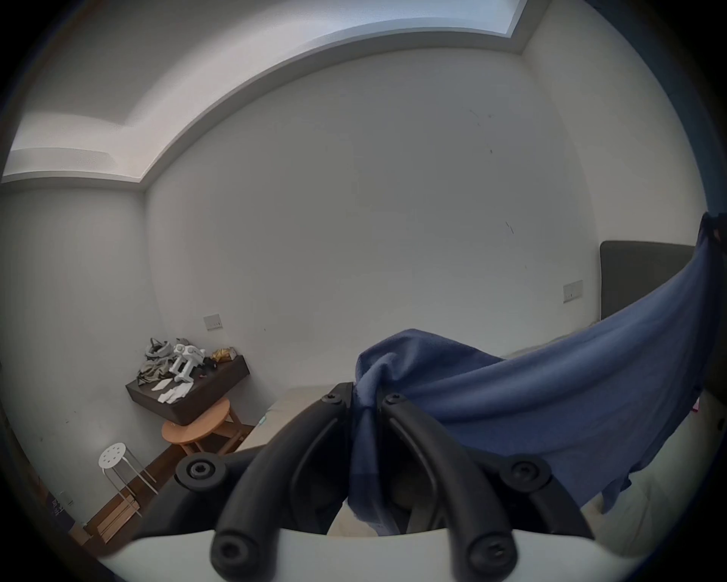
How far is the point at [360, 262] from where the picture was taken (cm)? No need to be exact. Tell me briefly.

About 99 centimeters.

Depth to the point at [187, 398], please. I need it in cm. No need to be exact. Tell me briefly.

74 centimeters from the camera.

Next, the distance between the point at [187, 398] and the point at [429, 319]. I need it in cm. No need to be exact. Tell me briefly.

That's roughly 127 centimeters.

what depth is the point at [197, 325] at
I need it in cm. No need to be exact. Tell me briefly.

125 centimeters from the camera.

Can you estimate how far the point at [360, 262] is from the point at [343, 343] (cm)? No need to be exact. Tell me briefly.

approx 42 centimeters

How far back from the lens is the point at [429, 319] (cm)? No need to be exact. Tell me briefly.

99 centimeters.

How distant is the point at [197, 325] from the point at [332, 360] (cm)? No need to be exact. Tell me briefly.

Roughly 105 centimeters in a straight line.

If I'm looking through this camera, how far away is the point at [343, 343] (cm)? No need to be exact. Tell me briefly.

About 108 centimeters from the camera.

